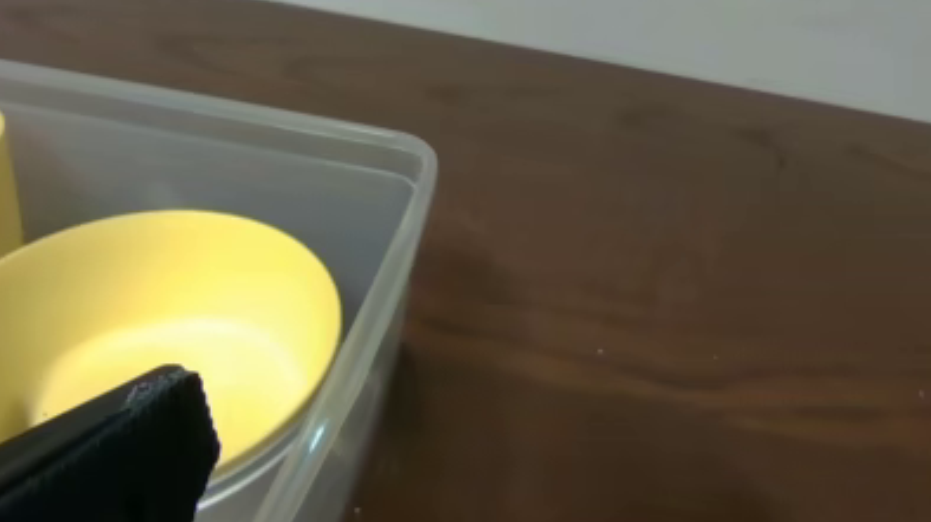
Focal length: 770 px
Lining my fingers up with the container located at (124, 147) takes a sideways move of 7 inches to the left.
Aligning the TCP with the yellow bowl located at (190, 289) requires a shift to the left.
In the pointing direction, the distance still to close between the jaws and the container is 7 inches.
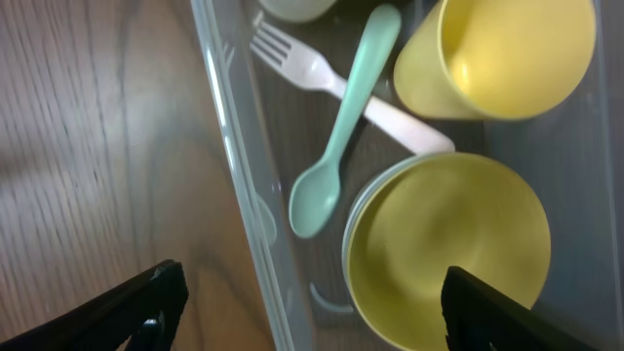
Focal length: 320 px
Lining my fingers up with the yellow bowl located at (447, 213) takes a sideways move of 4 inches to the right.
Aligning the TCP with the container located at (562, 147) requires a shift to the right.
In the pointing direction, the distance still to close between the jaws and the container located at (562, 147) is 6 inches.
